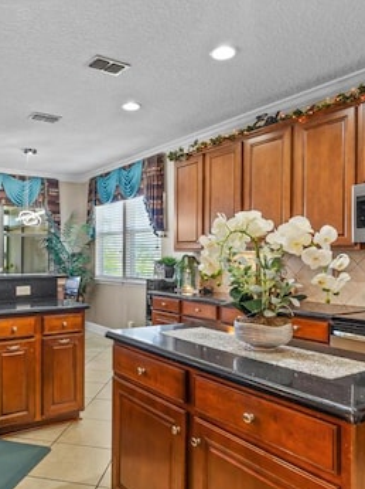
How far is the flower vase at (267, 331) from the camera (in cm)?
167.7
